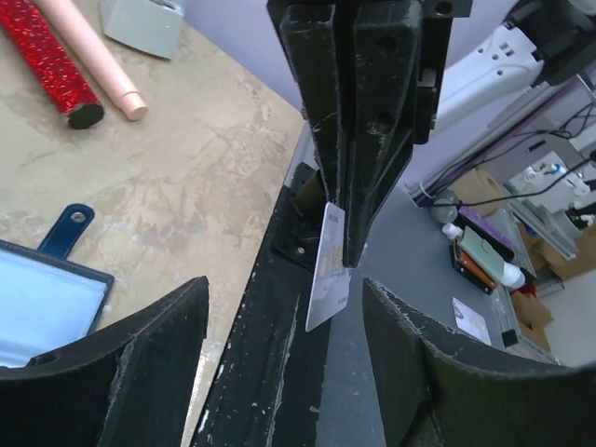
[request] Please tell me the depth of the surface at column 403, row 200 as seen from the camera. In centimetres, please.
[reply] 75.6 cm
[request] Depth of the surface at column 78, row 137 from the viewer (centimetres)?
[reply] 37.1 cm
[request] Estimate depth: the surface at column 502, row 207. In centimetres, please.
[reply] 112.2 cm
